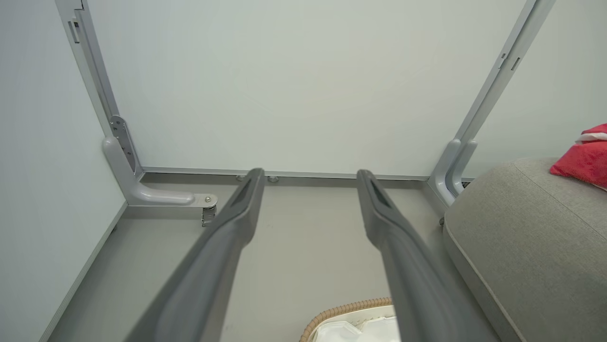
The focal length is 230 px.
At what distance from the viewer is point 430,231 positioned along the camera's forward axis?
672mm

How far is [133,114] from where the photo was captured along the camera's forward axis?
52.6cm

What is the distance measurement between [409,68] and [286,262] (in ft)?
1.816

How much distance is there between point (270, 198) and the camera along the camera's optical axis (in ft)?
2.333

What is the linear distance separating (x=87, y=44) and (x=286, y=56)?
0.384m

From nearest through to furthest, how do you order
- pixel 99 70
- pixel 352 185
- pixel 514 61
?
pixel 99 70
pixel 514 61
pixel 352 185

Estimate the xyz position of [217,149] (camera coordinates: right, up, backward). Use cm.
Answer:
(-23.3, 8.3, -62.2)

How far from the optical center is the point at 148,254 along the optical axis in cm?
52.0

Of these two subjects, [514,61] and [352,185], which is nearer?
[514,61]

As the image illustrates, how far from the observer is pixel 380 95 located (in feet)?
1.927

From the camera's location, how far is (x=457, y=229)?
1.794ft

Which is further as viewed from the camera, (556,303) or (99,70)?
(99,70)

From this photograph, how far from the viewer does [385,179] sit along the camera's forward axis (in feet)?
2.568

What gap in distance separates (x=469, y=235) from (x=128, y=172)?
768 mm

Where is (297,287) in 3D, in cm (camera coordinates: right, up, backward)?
(-1.6, -23.7, -51.5)

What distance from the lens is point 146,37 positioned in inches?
17.23

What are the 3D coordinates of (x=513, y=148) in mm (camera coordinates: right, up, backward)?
(686, 104, -736)

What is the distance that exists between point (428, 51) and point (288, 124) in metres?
0.375

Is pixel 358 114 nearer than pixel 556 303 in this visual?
No

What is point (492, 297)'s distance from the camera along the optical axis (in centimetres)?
45.4

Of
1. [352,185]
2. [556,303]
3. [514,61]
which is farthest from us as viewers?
[352,185]

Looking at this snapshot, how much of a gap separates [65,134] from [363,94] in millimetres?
594

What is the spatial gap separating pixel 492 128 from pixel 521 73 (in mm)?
157
